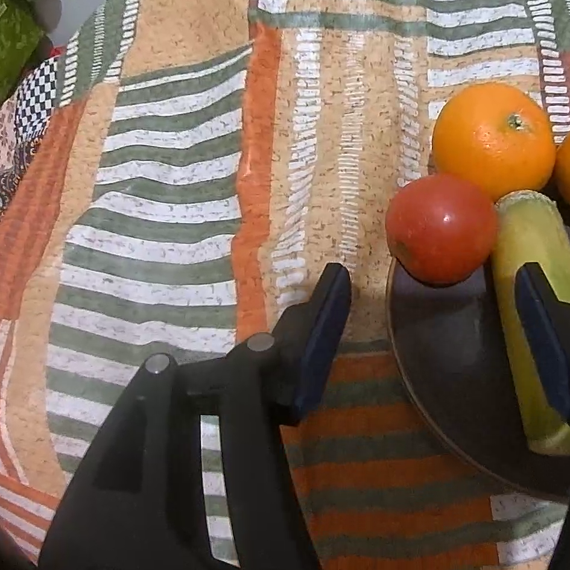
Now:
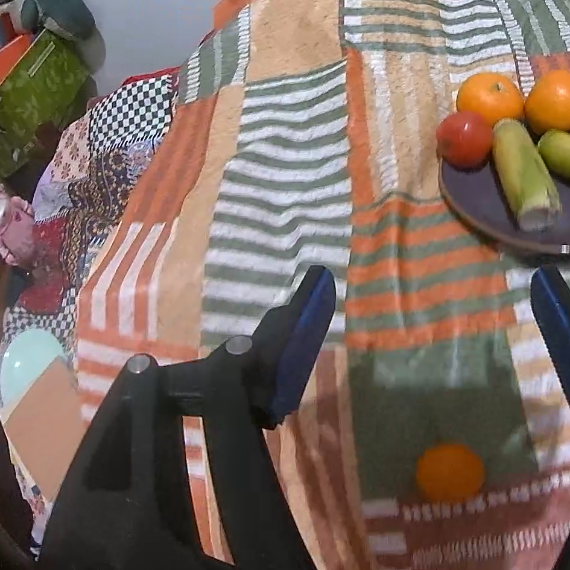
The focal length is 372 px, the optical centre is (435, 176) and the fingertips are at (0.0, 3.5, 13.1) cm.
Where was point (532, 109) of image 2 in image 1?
out of view
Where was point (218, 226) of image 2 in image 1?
[54, 351]
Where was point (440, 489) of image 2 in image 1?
out of view
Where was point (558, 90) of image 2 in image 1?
out of view
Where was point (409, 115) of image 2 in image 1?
[347, 156]
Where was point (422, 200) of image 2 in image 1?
[355, 344]
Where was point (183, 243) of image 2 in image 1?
[22, 370]
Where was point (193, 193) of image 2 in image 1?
[37, 274]
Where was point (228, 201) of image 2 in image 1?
[68, 303]
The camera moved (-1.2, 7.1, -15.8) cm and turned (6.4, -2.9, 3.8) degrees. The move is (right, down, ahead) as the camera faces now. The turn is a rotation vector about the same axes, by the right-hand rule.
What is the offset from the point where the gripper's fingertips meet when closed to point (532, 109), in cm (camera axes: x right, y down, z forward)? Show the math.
Same point in image 1: out of view, so can't triangulate
Depth ≈ 32.1 cm
Right of the camera ≈ 8.7 cm
Down from the camera ≈ -6.0 cm
Offset = (right, down, depth) − fingertips = (8.7, -6.0, 32.1) − (0.0, 3.5, 13.1) = (8.7, -9.5, 19.0) cm
Between the fingers? no
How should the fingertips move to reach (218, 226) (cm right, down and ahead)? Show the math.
Same point in image 1: (54, 351)
Lens distortion: too large to triangulate
Depth ≈ 24.8 cm
Right of the camera ≈ -16.6 cm
Down from the camera ≈ 3.8 cm
Offset = (right, down, depth) − fingertips = (-16.6, 3.8, 24.8) − (0.0, 3.5, 13.1) = (-16.6, 0.3, 11.7) cm
Between the fingers? no
